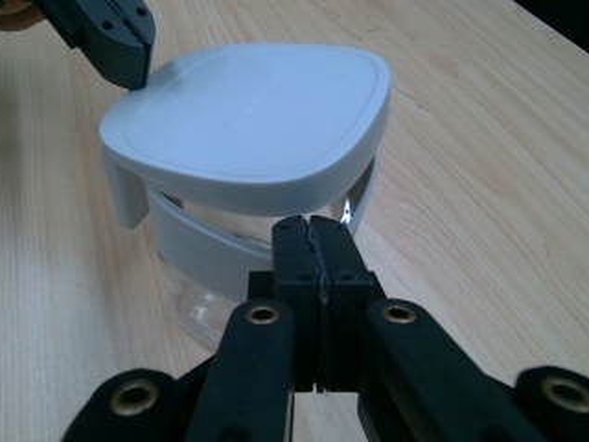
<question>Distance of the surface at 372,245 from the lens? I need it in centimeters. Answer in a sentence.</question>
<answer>The camera is 25.1 cm from the surface at 372,245.</answer>
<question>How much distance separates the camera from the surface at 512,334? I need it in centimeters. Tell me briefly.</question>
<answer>Maybe 22.9 cm.</answer>
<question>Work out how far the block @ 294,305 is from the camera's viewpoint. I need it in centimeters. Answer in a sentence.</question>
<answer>I can't spot any block.</answer>
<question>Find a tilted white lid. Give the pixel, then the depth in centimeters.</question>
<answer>253,118, 11.8 cm</answer>
